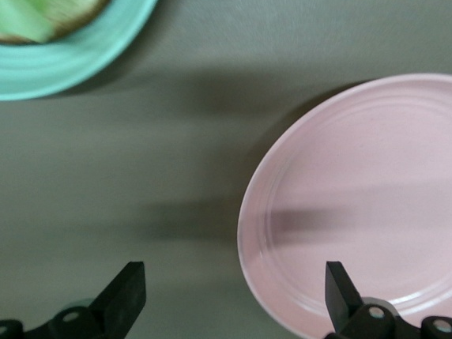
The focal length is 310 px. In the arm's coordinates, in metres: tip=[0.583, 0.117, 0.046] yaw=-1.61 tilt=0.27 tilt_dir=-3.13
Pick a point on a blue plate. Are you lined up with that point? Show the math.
Blue plate: at (34, 70)
Spot straight below the gripper: (237, 240)
Offset right in the picture ≈ -0.108 m
Offset up in the picture ≈ 0.103 m
Picture right, in the arm's axes = (cos(yaw), sin(yaw)) = (cos(-1.61), sin(-1.61)) = (-0.039, -0.999)
Picture up, in the arm's axes = (-sin(yaw), cos(yaw)) = (0.999, -0.039)
Move = offset right * picture right + offset up * picture up = -0.108 * (-0.039, -0.999) + 0.103 * (0.999, -0.039) = (0.107, 0.104) m
New position = tip + move = (0.583, 0.117) + (0.107, 0.104) = (0.690, 0.221) m
Length of the move = sqrt(0.107^2 + 0.104^2) = 0.149 m
Lined up (within 0.02 m)? 0.149 >= 0.02, so no
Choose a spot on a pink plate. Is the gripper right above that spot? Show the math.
Pink plate: at (383, 182)
Spot straight below the gripper: (237, 240)
Offset right in the picture ≈ 0.096 m
Offset up in the picture ≈ 0.026 m
Picture right, in the arm's axes = (cos(yaw), sin(yaw)) = (cos(-1.61), sin(-1.61)) = (-0.039, -0.999)
Picture up, in the arm's axes = (-sin(yaw), cos(yaw)) = (0.999, -0.039)
Move = offset right * picture right + offset up * picture up = 0.096 * (-0.039, -0.999) + 0.026 * (0.999, -0.039) = (0.022, -0.097) m
New position = tip + move = (0.583, 0.117) + (0.022, -0.097) = (0.605, 0.020) m
Length of the move = sqrt(0.022^2 + (-0.097)^2) = 0.099 m
Lined up (within 0.02 m)? 0.099 >= 0.02, so no
